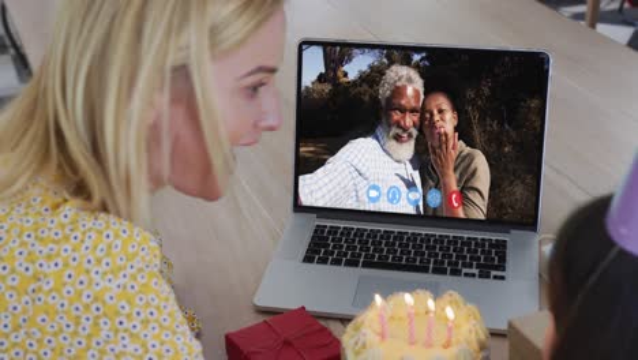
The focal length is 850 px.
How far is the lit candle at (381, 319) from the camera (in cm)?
86.7
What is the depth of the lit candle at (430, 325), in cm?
85.6
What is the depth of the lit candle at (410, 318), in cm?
86.5
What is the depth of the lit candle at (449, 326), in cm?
85.3
